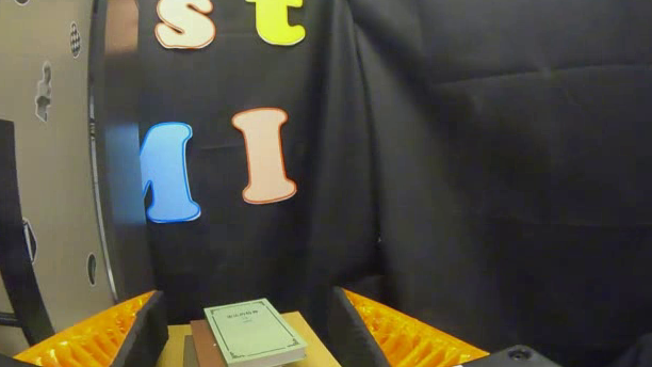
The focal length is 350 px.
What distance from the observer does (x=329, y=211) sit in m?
0.996

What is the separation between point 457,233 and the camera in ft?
2.691

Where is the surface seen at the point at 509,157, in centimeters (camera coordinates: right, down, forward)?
(43.4, -5.6, 71.5)

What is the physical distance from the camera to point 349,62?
996 millimetres

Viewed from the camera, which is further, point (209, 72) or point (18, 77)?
point (209, 72)

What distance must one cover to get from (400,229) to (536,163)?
0.420 metres

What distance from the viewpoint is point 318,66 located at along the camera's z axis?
0.994 metres

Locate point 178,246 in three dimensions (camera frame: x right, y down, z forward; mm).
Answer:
(-366, 191, 798)

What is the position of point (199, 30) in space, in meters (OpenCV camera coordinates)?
(-0.336, -0.487, 0.819)

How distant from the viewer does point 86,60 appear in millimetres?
311

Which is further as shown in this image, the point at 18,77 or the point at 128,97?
the point at 128,97

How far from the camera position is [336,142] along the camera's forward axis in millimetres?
984

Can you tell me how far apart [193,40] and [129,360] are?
937 mm

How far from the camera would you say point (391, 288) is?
95.3 centimetres

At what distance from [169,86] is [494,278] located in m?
0.994

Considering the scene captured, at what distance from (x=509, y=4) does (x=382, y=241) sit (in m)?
0.794

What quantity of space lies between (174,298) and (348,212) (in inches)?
21.91

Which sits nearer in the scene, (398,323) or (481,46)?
(398,323)

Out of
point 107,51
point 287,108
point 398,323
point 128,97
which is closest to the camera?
point 398,323

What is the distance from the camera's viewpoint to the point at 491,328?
0.747m

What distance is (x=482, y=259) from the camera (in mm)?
777

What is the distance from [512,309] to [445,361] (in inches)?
32.48

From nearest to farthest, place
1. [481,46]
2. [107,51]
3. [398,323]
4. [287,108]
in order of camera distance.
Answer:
[398,323]
[107,51]
[481,46]
[287,108]
